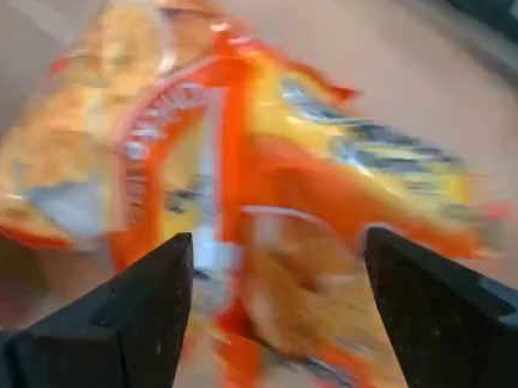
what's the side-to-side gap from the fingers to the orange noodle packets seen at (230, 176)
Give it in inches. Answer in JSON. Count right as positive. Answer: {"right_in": -0.6}
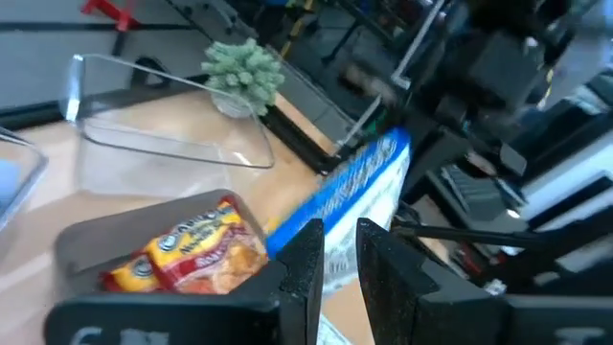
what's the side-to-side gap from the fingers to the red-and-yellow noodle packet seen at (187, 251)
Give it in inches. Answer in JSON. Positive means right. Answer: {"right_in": -5.3}
